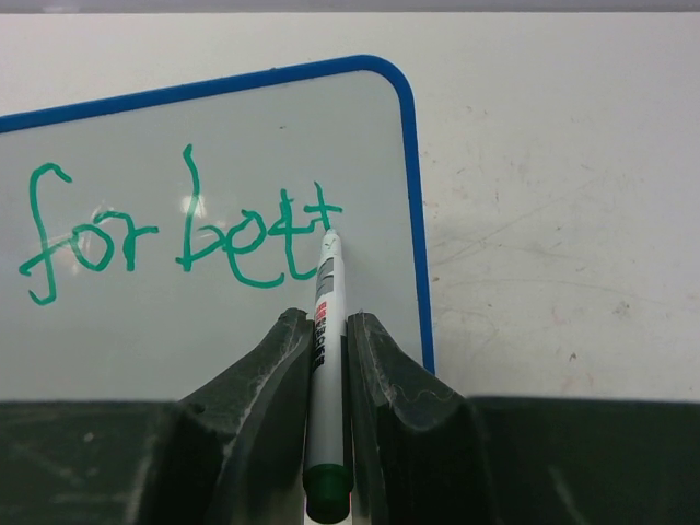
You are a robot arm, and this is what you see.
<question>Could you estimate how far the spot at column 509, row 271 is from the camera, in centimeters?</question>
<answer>about 35.2 centimeters</answer>
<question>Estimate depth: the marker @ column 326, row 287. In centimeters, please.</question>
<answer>about 16.5 centimeters</answer>
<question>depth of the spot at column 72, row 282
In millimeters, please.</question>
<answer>about 196 millimeters</answer>
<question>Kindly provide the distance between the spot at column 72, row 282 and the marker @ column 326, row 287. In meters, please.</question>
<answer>about 0.113 meters</answer>
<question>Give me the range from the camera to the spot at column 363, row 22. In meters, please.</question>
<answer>about 0.535 meters</answer>
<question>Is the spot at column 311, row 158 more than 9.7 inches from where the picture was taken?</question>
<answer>no</answer>
